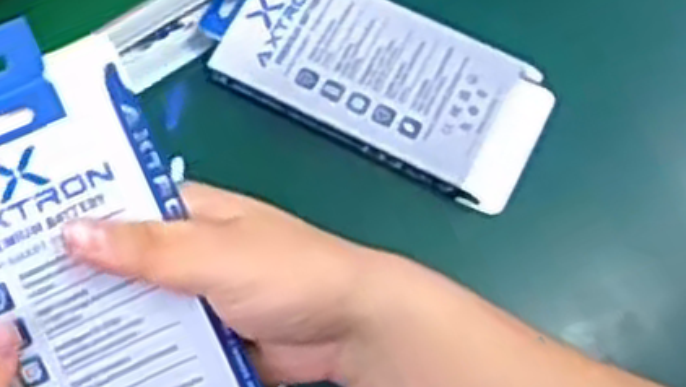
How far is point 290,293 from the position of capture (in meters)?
0.392

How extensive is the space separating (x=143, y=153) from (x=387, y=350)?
114mm

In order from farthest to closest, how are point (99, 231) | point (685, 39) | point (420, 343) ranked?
point (685, 39) > point (420, 343) > point (99, 231)

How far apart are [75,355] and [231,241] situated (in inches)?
2.59

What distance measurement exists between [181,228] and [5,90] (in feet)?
0.240

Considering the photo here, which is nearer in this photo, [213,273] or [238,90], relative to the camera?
[213,273]

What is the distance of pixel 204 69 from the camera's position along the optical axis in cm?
54.5

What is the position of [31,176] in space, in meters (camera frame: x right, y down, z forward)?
(-0.103, -0.006, 0.371)

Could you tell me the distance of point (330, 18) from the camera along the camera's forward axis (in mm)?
559

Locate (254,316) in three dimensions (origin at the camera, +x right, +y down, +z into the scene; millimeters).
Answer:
(-31, 42, 391)

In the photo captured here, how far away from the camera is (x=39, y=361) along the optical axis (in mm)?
374

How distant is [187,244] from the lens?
14.73 inches

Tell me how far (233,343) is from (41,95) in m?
0.107

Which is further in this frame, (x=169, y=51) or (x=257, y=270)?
(x=169, y=51)

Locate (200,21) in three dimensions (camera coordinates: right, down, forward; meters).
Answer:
(-0.069, -0.083, 0.554)

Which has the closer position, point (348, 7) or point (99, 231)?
point (99, 231)

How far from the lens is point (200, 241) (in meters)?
0.376

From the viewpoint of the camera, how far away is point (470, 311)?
417 millimetres

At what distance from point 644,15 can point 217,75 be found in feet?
1.049

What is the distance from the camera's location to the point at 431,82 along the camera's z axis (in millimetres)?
552

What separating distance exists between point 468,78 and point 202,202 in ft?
0.681

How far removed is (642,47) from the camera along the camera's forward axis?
2.437 ft

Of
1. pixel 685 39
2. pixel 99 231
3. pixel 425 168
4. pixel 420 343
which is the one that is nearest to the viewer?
pixel 99 231
